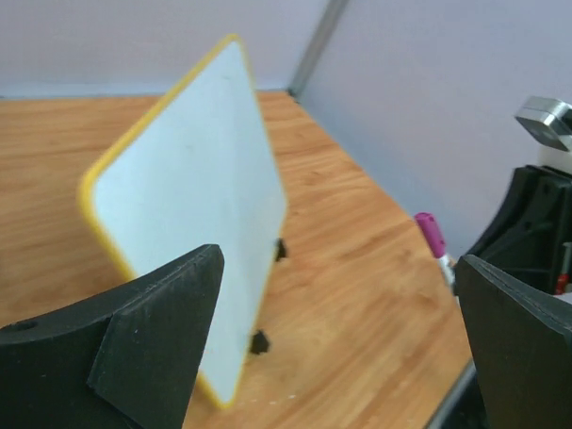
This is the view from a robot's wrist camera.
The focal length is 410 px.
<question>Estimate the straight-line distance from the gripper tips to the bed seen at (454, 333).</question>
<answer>I can't see the bed here.</answer>
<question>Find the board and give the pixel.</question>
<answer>(187, 203)</answer>
